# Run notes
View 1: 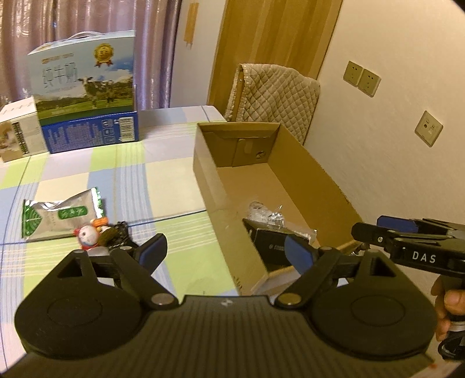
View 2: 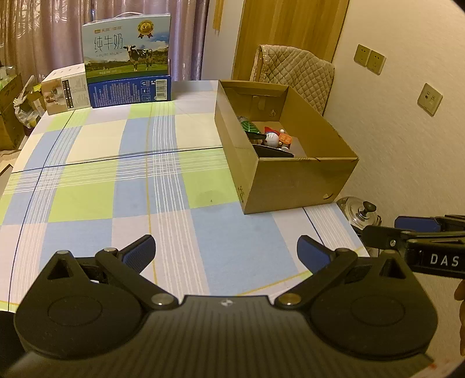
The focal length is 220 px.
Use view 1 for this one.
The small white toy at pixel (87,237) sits 11.8 inches from the camera.
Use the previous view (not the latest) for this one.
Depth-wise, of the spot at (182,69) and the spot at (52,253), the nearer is the spot at (52,253).
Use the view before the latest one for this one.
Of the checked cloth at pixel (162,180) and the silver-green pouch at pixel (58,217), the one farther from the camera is the checked cloth.
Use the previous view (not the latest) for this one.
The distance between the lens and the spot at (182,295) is 12.0 inches.
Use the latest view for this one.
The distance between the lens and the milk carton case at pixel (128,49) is 19.5 inches.
